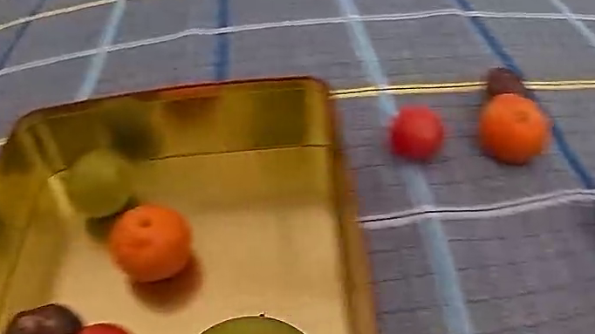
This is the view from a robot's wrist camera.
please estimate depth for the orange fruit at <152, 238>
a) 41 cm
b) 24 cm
b)

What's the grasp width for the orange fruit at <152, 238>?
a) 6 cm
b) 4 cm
b)

